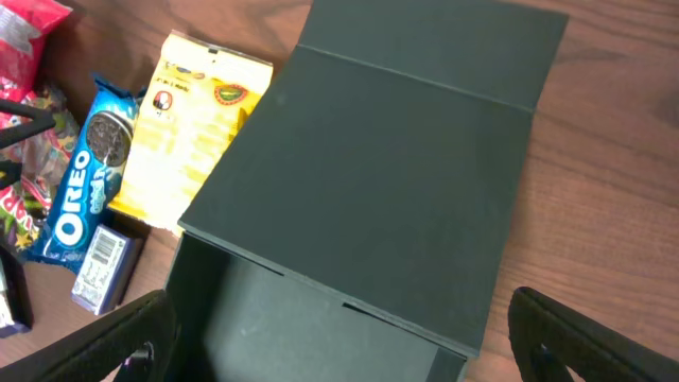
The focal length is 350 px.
Input: If the yellow foil snack packet @ (208, 85) were nudged toward the picture's centre line, which way would it travel, right or left?
Output: right
Input: If the arm picks up the yellow foil snack packet @ (208, 85) and sets it down on the red snack packet @ (22, 35), is its sideways motion in the image rightward?
Output: no
